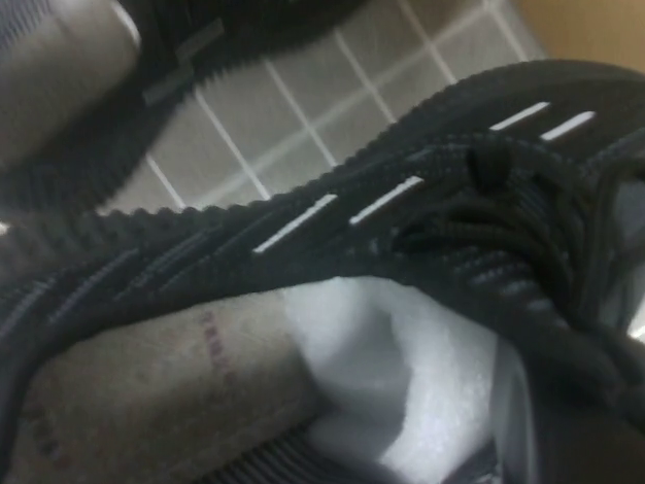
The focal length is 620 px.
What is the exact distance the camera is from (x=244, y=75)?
33.1 cm

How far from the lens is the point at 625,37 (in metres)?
0.277

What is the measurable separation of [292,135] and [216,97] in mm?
44

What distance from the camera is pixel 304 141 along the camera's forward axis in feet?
1.091

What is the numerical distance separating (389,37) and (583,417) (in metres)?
0.300

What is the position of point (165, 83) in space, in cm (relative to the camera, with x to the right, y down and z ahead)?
(-8.2, -8.2, 32.4)

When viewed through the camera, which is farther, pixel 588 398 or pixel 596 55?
pixel 596 55

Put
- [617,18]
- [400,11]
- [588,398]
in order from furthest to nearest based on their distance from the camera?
[400,11], [617,18], [588,398]

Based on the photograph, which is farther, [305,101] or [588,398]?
[305,101]

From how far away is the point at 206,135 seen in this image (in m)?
0.328

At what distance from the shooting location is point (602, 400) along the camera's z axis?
7.6cm

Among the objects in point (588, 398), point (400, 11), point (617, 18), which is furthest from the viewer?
point (400, 11)

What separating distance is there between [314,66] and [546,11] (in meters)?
0.121

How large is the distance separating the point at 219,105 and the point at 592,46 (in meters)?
0.187

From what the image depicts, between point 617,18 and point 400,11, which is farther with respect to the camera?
point 400,11

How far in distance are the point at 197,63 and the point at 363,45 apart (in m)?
0.089

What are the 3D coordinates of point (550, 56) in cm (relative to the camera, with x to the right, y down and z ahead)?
(12.4, -10.1, 34.3)

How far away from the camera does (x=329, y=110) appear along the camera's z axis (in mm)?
334

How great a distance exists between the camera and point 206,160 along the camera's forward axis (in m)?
0.328

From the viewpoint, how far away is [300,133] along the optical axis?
332 millimetres

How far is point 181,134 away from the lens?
1.073ft

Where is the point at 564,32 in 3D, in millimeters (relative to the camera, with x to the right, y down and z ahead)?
(122, -106, 320)

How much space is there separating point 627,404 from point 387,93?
0.280 m
